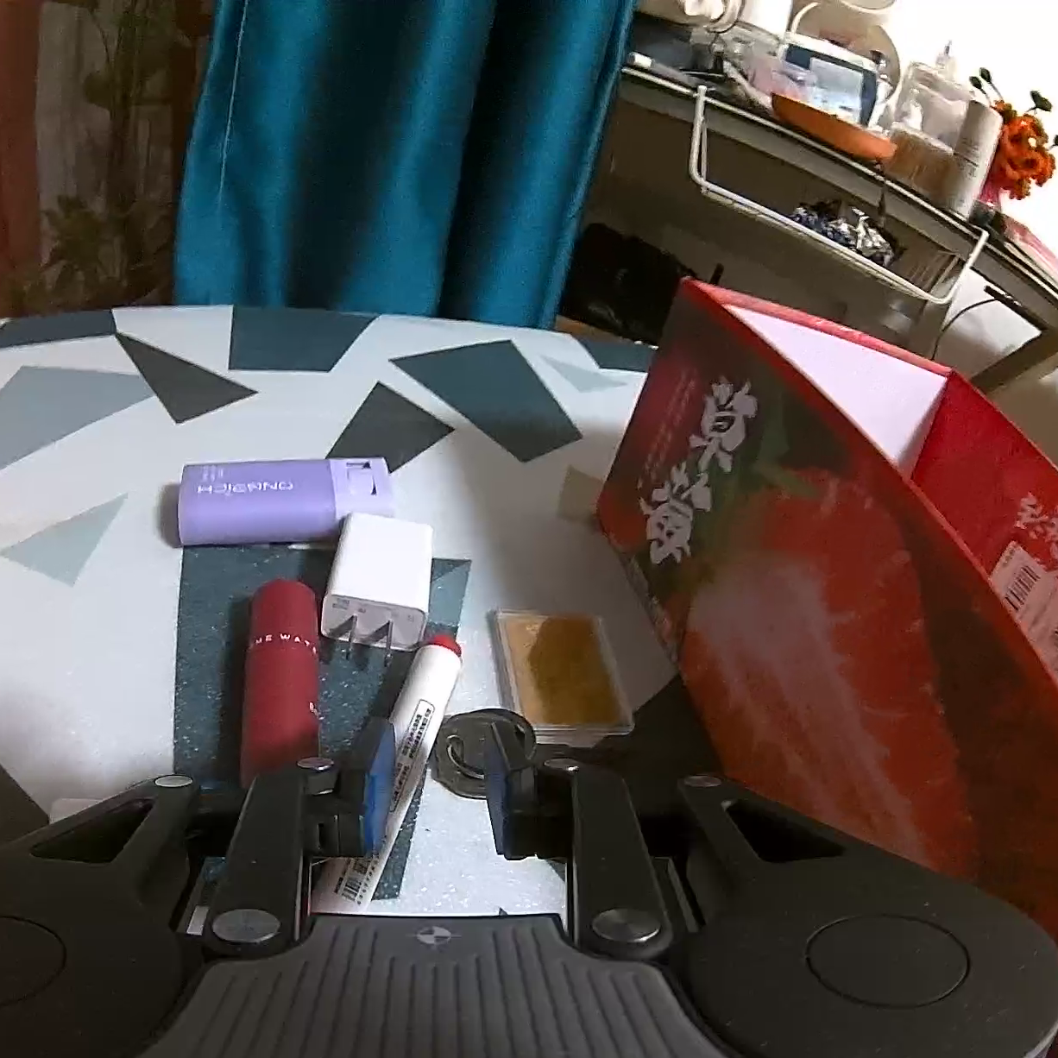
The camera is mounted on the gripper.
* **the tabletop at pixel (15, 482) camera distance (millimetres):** 251
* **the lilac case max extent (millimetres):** 85
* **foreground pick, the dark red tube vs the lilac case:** dark red tube
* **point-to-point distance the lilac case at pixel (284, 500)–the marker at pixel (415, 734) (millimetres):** 108
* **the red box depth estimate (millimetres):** 159
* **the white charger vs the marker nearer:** marker
